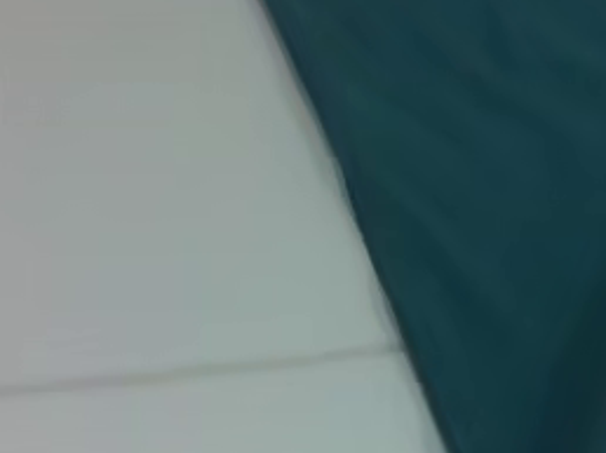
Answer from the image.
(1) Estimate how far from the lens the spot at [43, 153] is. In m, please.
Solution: 0.44
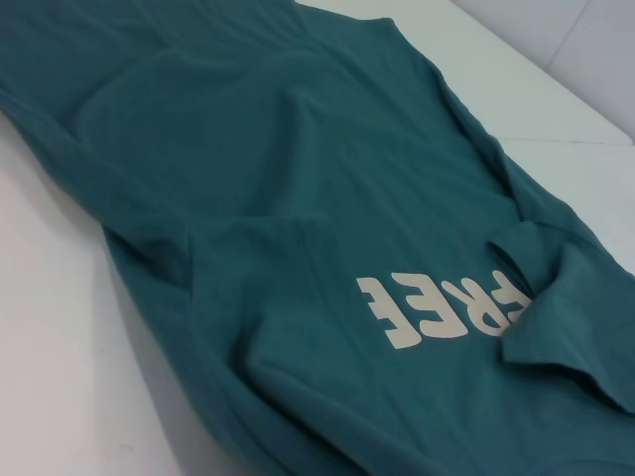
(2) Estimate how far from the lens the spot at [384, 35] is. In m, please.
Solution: 0.75
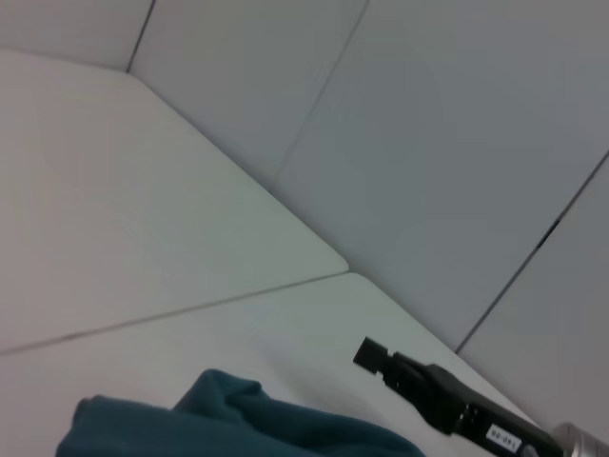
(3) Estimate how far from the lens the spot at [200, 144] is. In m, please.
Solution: 0.95
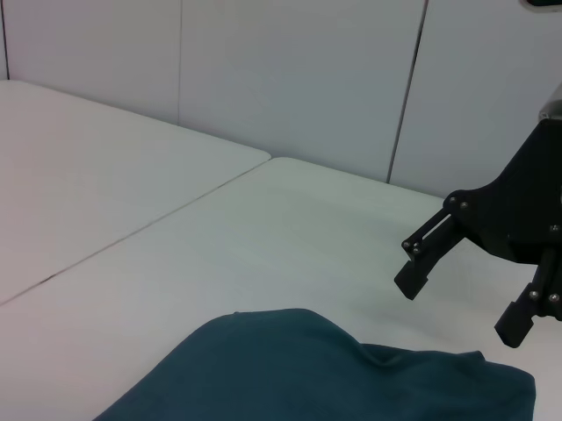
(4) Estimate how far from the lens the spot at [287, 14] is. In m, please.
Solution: 0.78
